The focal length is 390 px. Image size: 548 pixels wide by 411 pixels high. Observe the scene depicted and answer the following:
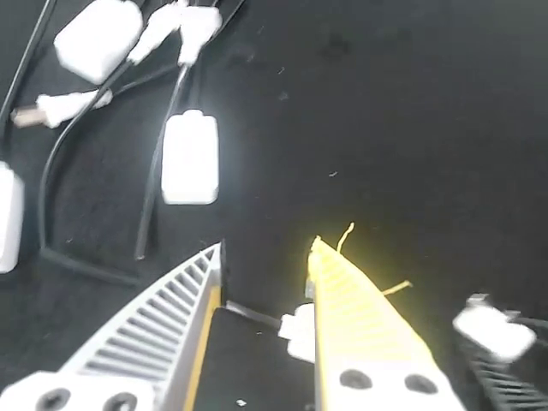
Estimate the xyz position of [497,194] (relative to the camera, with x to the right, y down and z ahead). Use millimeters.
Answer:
(172, -4, 288)

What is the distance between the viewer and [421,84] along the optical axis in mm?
311

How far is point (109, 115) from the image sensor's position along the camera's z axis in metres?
0.246

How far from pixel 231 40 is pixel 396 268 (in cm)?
20.0

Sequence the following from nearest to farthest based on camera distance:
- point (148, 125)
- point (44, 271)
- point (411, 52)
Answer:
point (44, 271), point (148, 125), point (411, 52)

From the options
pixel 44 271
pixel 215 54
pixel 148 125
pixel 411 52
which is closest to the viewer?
pixel 44 271

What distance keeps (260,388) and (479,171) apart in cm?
22.0

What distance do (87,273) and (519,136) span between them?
32.7 cm

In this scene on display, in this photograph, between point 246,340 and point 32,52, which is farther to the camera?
point 32,52

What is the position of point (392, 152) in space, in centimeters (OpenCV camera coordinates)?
(9.4, -3.4, 28.5)

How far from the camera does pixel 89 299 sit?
207 millimetres

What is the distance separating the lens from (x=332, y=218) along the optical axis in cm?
25.7

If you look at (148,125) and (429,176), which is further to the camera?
(429,176)

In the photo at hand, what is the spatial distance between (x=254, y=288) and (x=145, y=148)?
0.109m

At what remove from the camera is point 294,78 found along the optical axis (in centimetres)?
29.3

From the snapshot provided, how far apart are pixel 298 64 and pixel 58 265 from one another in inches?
8.41

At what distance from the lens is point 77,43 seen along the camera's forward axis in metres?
0.229

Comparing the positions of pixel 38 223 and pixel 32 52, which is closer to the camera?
pixel 38 223

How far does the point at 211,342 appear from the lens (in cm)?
21.2

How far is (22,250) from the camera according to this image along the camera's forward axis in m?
0.209

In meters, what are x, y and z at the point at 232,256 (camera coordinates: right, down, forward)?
(-0.019, 0.034, 0.230)

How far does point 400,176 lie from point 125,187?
0.186m

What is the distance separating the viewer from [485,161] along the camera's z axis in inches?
11.68
